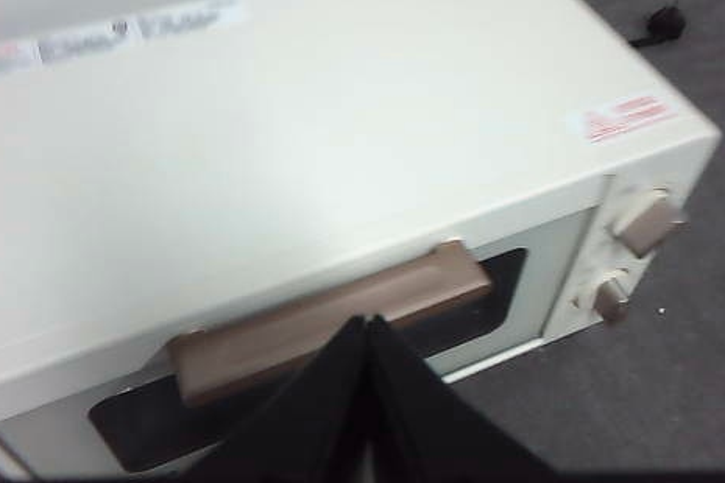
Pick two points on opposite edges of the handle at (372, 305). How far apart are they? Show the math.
Actual span ≈ 13.4 cm
Endpoints: (177, 374), (481, 267)
Span in the image = √((481 - 177)² + (374 - 267)²) = 322 px
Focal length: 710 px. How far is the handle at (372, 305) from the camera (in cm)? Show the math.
Depth = focal length × actual span / span in the image = 710 × 13.4 / 322 = 29.5 cm
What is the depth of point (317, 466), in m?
0.080
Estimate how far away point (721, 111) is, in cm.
65.7
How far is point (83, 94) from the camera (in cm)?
35.6
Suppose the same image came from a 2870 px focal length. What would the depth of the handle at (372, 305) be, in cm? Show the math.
Depth = focal length × actual span / span in the image = 2870 × 13.4 / 322 = 119.4 cm
